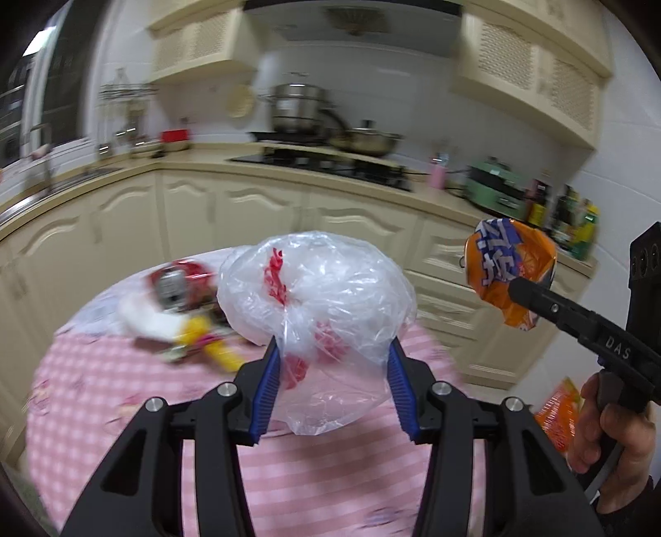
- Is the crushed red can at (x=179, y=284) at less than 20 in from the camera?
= Yes
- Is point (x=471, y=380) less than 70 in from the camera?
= Yes
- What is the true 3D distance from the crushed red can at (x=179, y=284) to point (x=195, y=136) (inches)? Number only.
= 67.9
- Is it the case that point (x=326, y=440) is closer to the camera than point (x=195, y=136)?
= Yes
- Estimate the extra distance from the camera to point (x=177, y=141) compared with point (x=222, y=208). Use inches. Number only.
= 12.3
